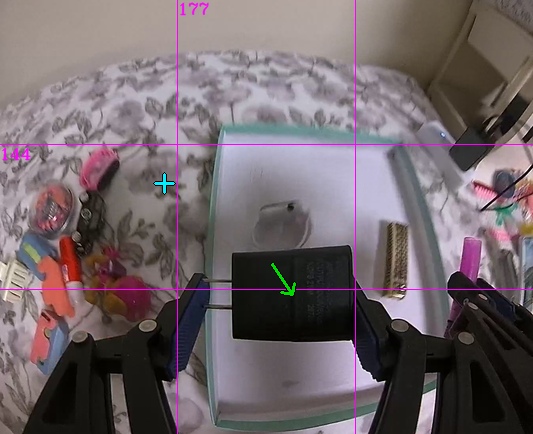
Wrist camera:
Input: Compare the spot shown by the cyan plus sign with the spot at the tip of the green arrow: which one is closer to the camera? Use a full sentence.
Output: Measured from the camera, the closer of the spot shown by the cyan plus sign and the spot at the tip of the green arrow is the spot at the tip of the green arrow.
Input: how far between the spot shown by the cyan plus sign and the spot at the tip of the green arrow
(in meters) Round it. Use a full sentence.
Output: Measured point to point, the spot shown by the cyan plus sign and the spot at the tip of the green arrow are 0.21 meters apart.
